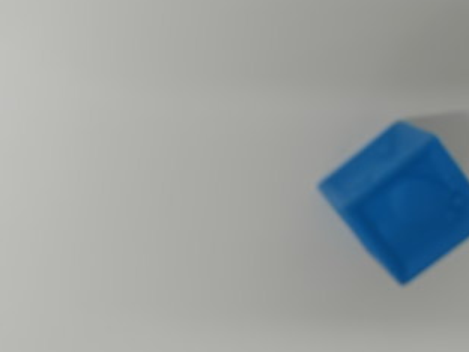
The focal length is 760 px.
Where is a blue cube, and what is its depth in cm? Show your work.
Location: (408, 202)
Opposite edges: (366, 148), (448, 251)
Size in the image = sqrt((448 - 366)^2 + (251 - 148)^2) = 132 px
True size: about 6.9 cm
Depth = focal length * true size / size in the image = 760 * 6.9 / 132 = 39.7 cm
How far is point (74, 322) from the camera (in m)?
0.429
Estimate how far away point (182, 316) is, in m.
0.430
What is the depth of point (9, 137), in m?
0.396
